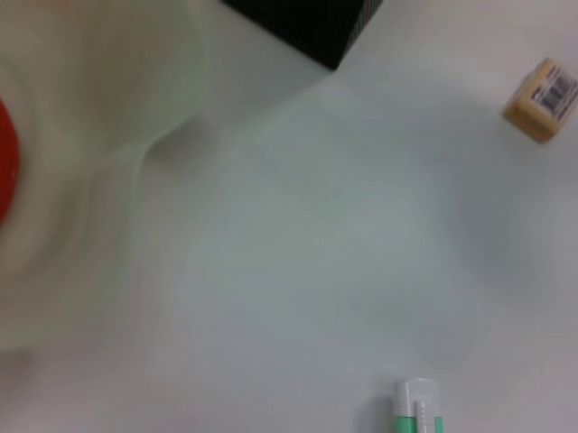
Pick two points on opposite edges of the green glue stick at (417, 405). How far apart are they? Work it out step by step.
True size: about 1.6 cm
Endpoints: (395, 405), (440, 405)
Size in the image = 440 - 395 = 45 px
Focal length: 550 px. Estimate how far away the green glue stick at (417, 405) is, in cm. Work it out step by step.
Depth = focal length * true size / size in the image = 550 * 1.6 / 45 = 19.6 cm
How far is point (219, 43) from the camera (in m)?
0.237
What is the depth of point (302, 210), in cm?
21.8
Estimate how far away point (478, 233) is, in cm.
22.5
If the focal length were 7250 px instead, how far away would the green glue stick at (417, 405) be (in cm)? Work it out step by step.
Depth = focal length * true size / size in the image = 7250 * 1.6 / 45 = 257.8 cm
